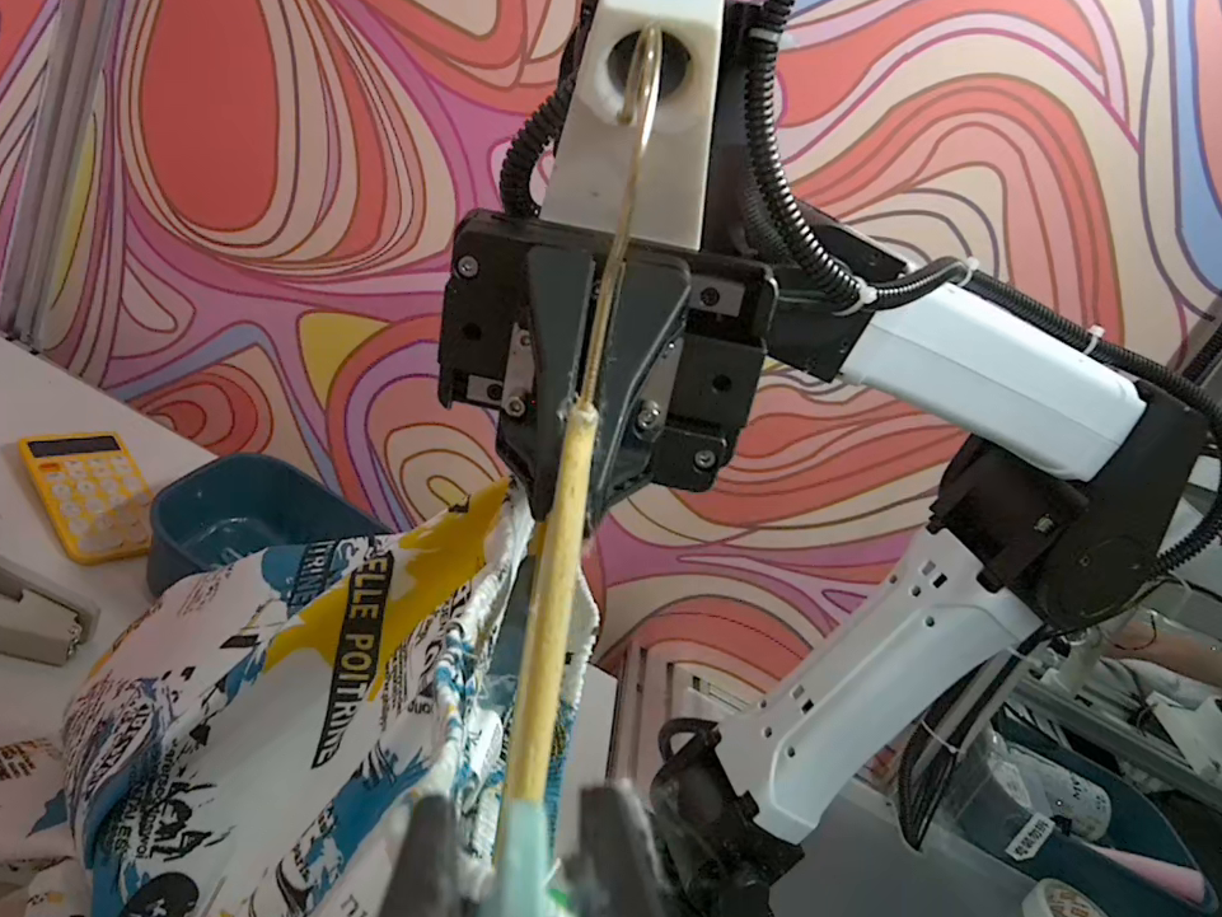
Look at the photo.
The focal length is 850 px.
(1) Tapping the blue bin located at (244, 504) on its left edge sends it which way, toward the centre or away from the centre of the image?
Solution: toward the centre
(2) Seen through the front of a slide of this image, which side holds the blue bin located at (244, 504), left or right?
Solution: left
